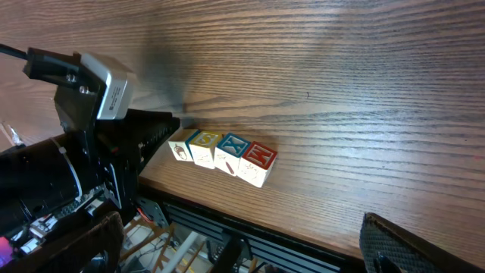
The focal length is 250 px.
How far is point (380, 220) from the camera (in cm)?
8.4
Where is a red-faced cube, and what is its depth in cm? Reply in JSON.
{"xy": [258, 158], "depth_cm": 25.4}
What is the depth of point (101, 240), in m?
0.08
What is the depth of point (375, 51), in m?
0.17
